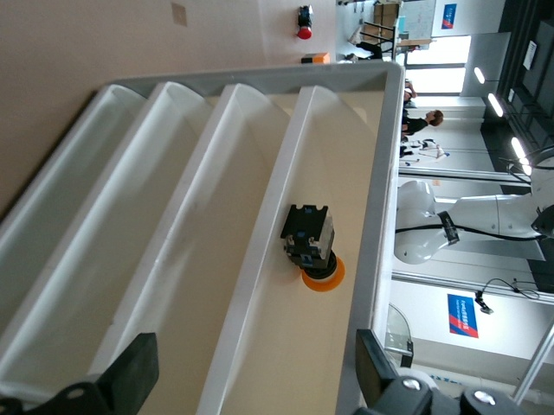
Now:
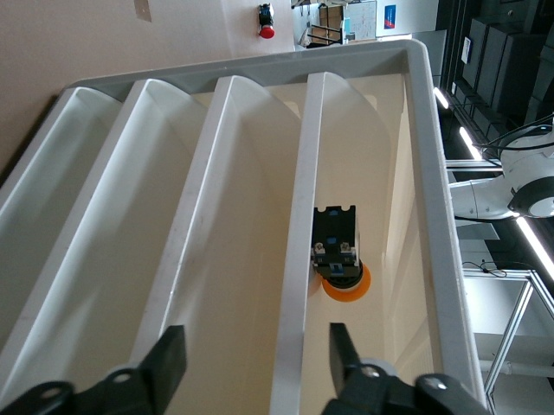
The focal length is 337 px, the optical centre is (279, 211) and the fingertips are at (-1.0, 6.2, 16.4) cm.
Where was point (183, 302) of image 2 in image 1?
[168, 270]
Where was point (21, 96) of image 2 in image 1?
[67, 90]
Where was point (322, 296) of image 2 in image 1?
[299, 283]
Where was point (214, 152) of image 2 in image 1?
[211, 149]
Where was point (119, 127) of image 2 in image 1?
[139, 122]
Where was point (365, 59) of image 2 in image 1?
[353, 76]
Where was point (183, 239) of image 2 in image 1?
[172, 220]
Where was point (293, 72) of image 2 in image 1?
[291, 83]
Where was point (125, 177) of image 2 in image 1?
[141, 163]
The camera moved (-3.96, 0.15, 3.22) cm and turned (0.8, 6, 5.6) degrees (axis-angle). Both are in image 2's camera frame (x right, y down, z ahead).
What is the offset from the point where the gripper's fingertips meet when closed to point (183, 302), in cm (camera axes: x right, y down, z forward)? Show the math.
Match in image 1: (168, 270)
Lens distortion: small
Without the rotation = (168, 270) rotated by (-0.8, -6, -5.6) degrees = (134, 290)
Shift in x = 134 - 183 = -49 px
Pixels from centre = 134 - 279 = -145 px
Depth = (focal length · move right - pixels from centre · move ahead) / shift = (337 · (-3.96) - (-145) · 3.22) / (-49) = (-1334.52 - (-466.9)) / (-49) = -867.62 / (-49) = 17.7 cm
Right of the camera = (x - centre x) · depth / focal length = (183 - 279) · 17.7 / 337 = -5.0 cm
Down from the camera = (y - centre y) · depth / focal length = (302 - 211) · 17.7 / 337 = 4.8 cm
From the fingertips = (right, down, depth) - fingertips = (-5.0, 4.8, 17.7) - (-1.0, 6.2, 16.4) = (-4.0, -1.4, 1.3) cm
Between the fingers? maybe
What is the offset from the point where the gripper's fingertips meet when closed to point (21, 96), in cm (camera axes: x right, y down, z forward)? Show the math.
Match in image 1: (67, 90)
Lens distortion: small
Without the rotation = (67, 90) rotated by (-0.8, -6, -5.6) degrees = (3, 111)
Shift in x = 3 - 21 = -18 px
Pixels from centre = 3 - 279 = -276 px
Depth = (focal length · move right - pixels from centre · move ahead) / shift = (337 · (-3.96) - (-276) · 3.22) / (-18) = (-1334.52 - (-888.72)) / (-18) = -445.8 / (-18) = 24.8 cm
Right of the camera ≈ -19.2 cm
Down from the camera ≈ -8.6 cm
From the fingertips = (right, down, depth) - fingertips = (-19.2, -8.6, 24.8) - (-1.0, 6.2, 16.4) = (-18.2, -14.8, 8.4) cm
Between the fingers? no
